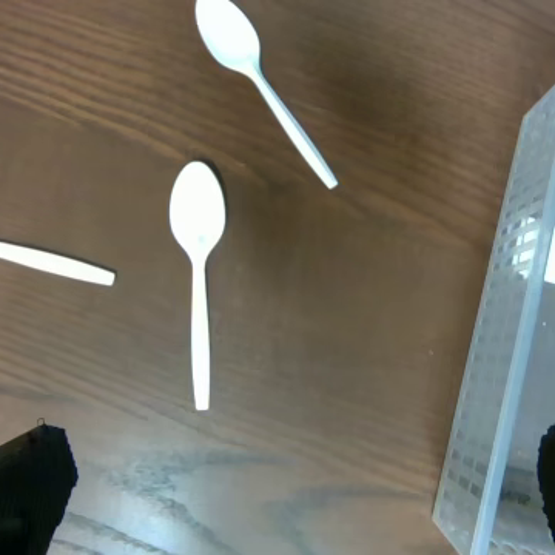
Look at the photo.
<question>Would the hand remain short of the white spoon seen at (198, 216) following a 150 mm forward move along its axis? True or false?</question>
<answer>True</answer>
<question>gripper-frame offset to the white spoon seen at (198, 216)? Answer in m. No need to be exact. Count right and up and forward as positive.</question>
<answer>(-0.07, -0.04, 0.26)</answer>
